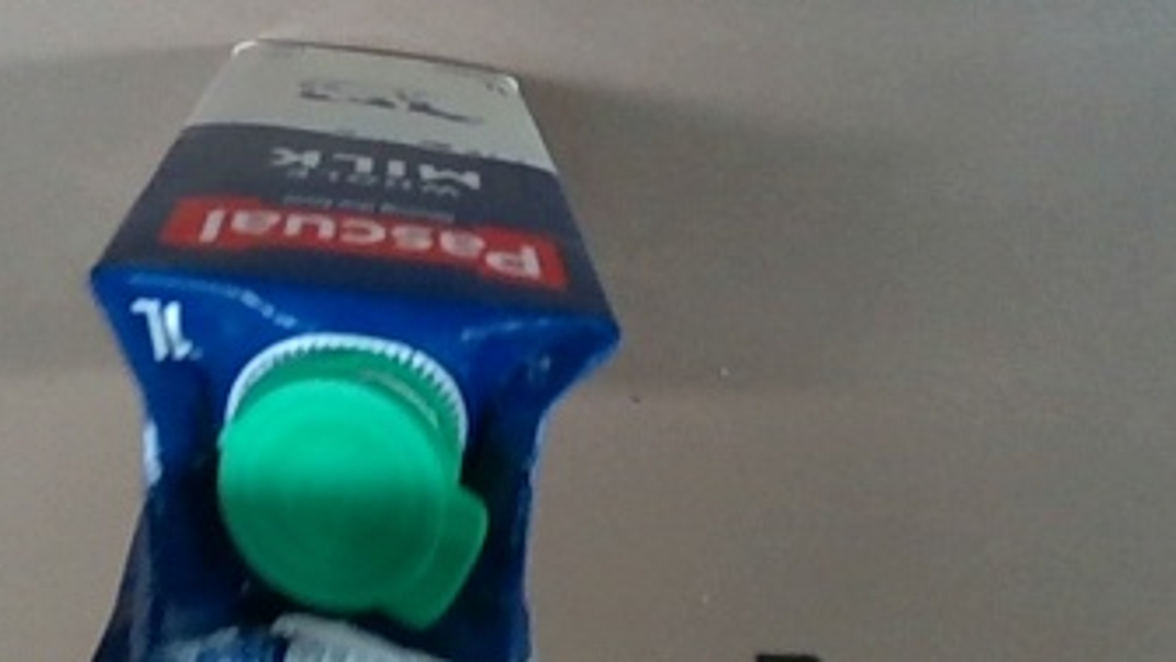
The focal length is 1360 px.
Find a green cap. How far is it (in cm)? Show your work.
Position in the image: (344, 506)
Opposite edges: (331, 611), (378, 342)
Apparent span = √((378 - 331)² + (611 - 342)²) = 273 px
True span ≈ 3.4 cm
Depth = focal length · true span / apparent span = 1360 · 3.4 / 273 = 16.9 cm
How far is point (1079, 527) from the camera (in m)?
0.40
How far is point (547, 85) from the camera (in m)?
0.36
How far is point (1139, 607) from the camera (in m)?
0.41
